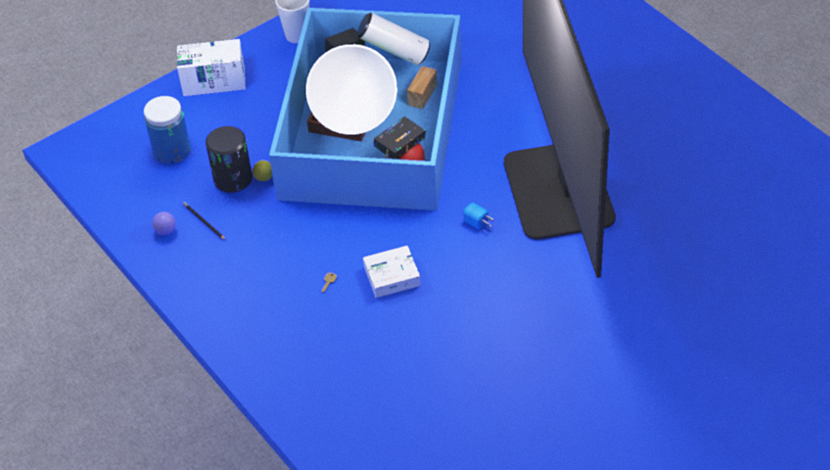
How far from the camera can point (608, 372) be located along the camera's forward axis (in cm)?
269.8

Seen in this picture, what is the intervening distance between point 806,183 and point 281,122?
0.967 m

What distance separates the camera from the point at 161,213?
292.7 cm

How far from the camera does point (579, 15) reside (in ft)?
10.775

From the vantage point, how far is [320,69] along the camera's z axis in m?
2.994

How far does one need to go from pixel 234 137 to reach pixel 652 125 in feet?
2.593

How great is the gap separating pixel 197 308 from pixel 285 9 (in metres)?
0.694

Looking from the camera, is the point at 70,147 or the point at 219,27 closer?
the point at 70,147

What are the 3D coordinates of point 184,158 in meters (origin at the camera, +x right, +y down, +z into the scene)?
(-0.437, -0.146, 3.065)

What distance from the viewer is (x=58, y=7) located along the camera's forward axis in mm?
4787

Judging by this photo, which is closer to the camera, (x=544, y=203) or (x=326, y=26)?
(x=544, y=203)

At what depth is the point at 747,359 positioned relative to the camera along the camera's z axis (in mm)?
2701

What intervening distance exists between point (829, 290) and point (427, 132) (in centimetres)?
80.6

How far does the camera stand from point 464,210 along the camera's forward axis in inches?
114.62

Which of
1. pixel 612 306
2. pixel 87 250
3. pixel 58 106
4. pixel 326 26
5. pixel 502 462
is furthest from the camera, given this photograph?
pixel 58 106

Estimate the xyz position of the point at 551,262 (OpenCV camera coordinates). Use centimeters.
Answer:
(24.2, 4.9, 286.0)

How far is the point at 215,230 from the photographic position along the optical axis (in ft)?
9.648

